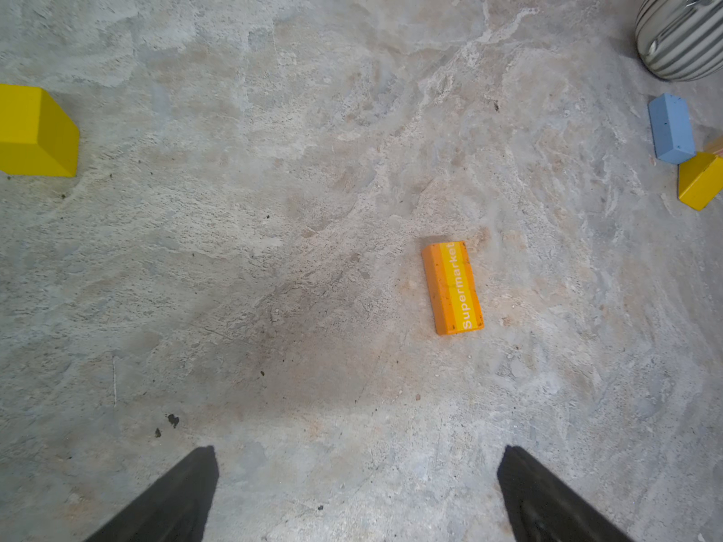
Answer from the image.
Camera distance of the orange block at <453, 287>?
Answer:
7.9 inches
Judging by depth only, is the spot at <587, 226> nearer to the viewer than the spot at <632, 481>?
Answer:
no
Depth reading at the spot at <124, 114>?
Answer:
7.5 inches
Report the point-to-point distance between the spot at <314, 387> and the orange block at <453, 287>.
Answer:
4.2 inches
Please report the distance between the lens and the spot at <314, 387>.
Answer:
7.1 inches
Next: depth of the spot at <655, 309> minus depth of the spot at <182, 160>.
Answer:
2.8 inches
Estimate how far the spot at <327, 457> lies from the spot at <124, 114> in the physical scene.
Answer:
9.1 inches
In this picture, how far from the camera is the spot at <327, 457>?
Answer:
6.8 inches
